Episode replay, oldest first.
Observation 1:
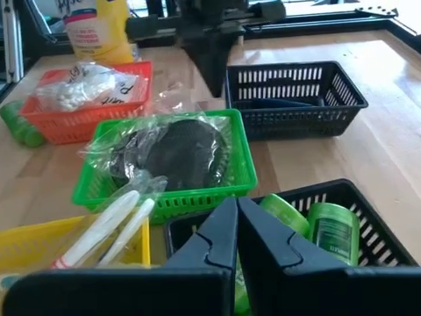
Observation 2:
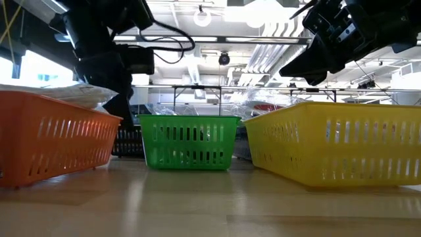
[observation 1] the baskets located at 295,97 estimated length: 17.7 cm.
